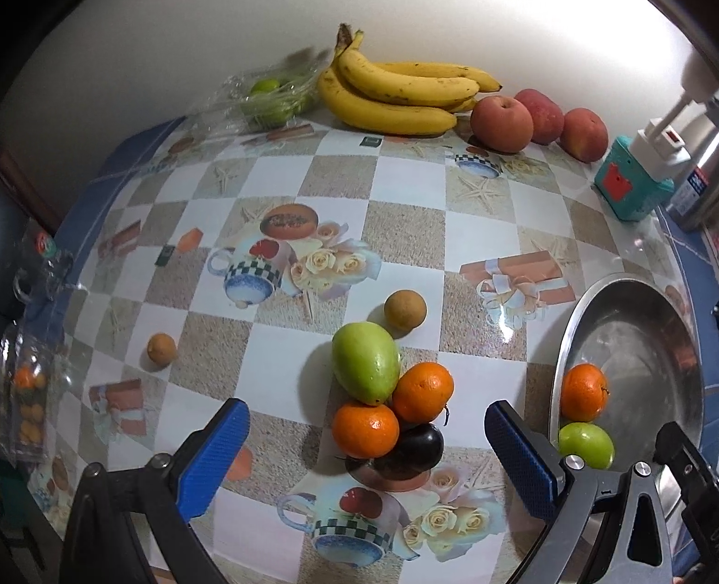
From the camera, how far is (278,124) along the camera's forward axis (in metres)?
0.312

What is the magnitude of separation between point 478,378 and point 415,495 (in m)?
0.088

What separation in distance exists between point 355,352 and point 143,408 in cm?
19.4

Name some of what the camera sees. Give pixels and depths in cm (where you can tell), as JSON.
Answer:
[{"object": "dark plum", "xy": [418, 446], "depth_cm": 13.8}, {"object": "steel bowl", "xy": [637, 343]}, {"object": "smooth green mango", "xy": [365, 361], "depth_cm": 14.3}]

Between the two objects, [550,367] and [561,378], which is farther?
[550,367]

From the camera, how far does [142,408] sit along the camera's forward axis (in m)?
0.173

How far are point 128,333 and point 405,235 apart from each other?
0.899ft

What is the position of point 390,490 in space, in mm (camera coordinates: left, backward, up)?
(-19, -144, -122)

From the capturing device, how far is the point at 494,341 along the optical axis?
181 mm

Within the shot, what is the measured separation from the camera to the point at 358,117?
10.96 inches

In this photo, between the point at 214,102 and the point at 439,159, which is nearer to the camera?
the point at 439,159

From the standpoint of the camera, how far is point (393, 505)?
5.45 inches

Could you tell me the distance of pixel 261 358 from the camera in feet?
0.617

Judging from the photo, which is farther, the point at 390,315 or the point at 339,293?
the point at 339,293

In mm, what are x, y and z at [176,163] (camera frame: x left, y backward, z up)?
(258, -312, 188)

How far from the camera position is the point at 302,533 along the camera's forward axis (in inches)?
5.14

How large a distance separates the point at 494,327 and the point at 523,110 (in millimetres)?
246

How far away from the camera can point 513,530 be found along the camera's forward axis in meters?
0.119
